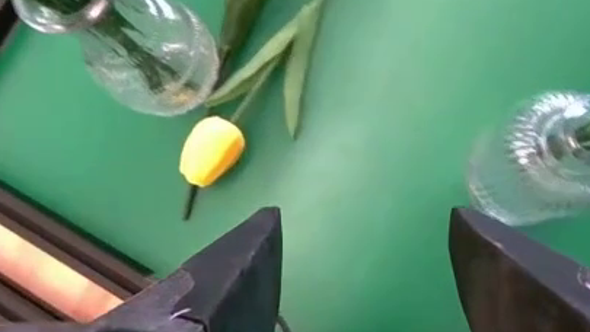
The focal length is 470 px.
1. Where in the image do you see a yellow tulip bud, and how far from the camera (in cm)?
<210, 152>, 30 cm
2. How far is point <399, 251> located from point <370, 101>? Roughly is fine.
10 cm
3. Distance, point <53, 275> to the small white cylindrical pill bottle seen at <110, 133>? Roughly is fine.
Not in this picture
